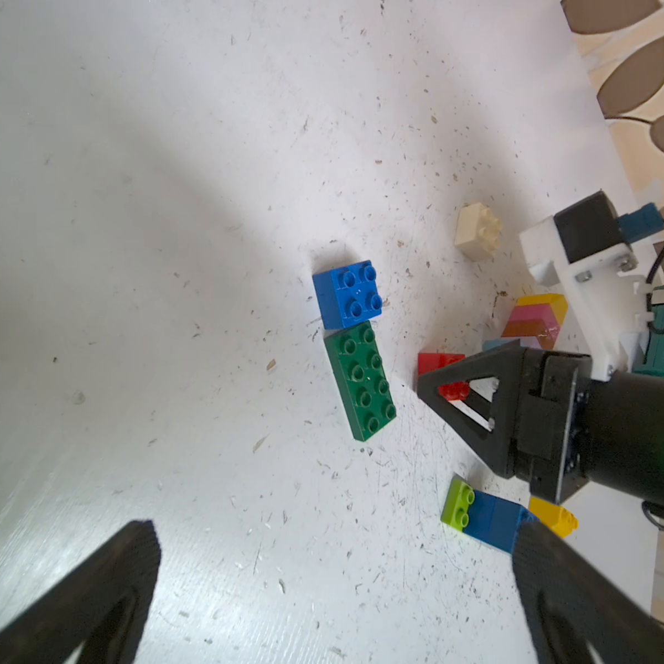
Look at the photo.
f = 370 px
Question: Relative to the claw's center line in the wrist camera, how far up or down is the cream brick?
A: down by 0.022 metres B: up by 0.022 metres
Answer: B

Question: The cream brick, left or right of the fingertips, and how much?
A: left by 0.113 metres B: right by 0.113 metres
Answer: B

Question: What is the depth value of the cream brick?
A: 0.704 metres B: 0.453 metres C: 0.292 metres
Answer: C

